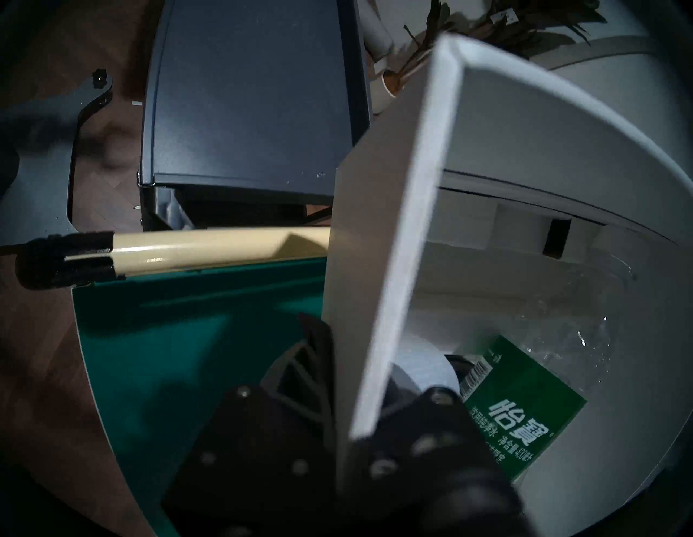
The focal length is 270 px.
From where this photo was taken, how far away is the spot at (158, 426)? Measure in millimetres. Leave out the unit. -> 314
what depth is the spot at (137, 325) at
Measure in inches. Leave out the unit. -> 12
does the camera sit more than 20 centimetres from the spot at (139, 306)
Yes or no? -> yes
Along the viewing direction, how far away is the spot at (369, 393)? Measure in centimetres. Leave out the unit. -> 5
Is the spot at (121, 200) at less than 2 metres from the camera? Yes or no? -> yes
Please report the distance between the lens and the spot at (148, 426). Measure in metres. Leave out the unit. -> 0.31
